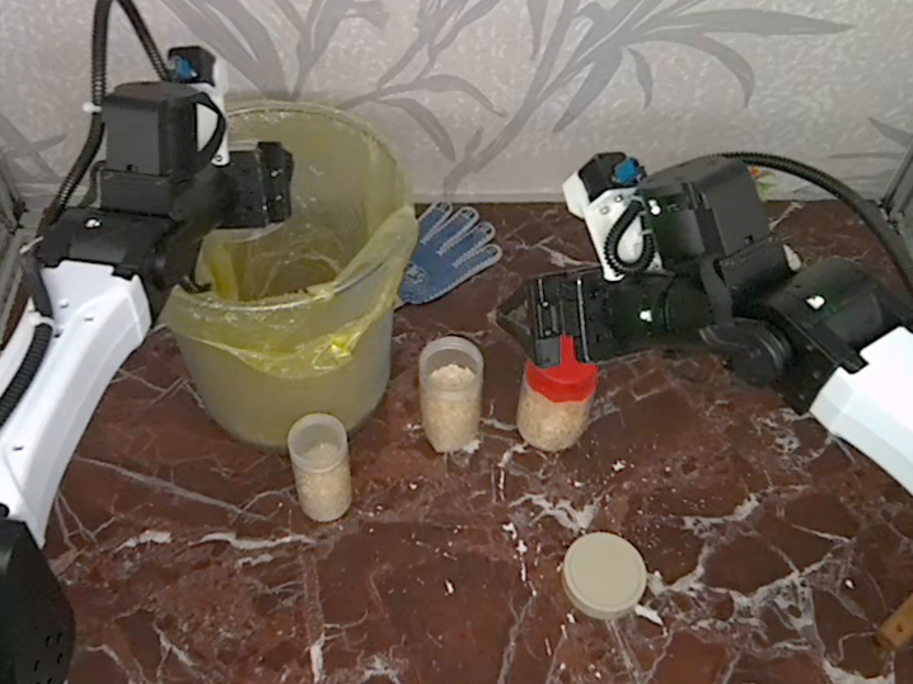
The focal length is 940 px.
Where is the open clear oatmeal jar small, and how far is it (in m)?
(322, 464), 0.874 m
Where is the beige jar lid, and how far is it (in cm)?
(604, 575), 89.6 cm
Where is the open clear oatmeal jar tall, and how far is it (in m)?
(450, 366), 0.979 m
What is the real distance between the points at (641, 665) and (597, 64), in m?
0.67
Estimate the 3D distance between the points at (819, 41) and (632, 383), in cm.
46.1
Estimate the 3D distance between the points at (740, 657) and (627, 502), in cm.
17.7
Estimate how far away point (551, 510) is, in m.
0.96
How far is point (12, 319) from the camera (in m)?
1.12
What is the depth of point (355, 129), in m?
0.91
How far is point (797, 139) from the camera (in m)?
1.21
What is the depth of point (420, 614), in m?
0.89
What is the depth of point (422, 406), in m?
0.97
